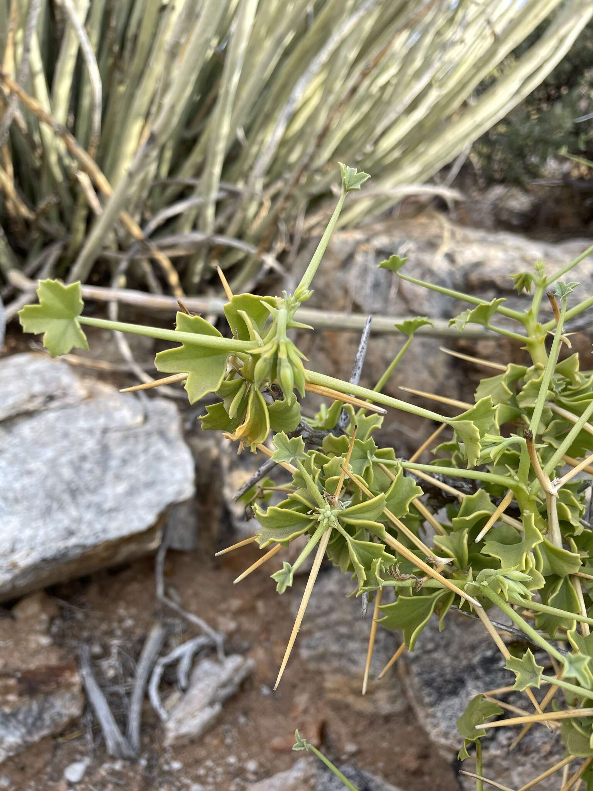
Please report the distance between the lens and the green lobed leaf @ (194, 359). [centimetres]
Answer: About 17.2 cm from the camera.
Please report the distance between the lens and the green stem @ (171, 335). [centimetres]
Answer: About 16.2 cm from the camera.
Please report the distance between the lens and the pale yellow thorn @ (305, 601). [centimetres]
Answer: About 18.7 cm from the camera.
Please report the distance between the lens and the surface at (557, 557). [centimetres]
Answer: About 20.5 cm from the camera.
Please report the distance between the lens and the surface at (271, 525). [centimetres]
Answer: About 19.3 cm from the camera.
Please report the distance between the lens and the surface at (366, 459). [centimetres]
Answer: About 21.6 cm from the camera.
